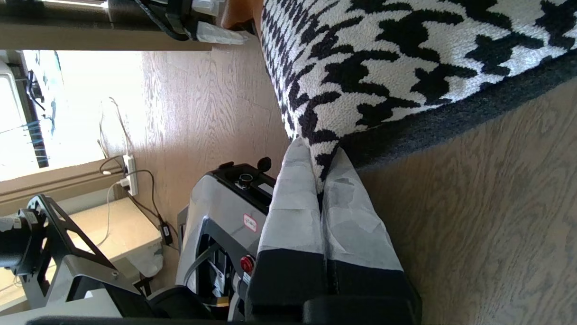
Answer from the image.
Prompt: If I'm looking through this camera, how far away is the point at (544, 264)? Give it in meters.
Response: 0.449

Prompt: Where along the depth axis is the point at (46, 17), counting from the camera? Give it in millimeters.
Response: 559

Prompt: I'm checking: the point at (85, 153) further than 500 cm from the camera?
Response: no

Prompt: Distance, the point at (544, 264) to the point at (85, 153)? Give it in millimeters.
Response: 2391

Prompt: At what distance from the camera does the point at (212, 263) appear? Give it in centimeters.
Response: 70.2

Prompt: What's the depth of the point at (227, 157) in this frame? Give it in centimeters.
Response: 93.7

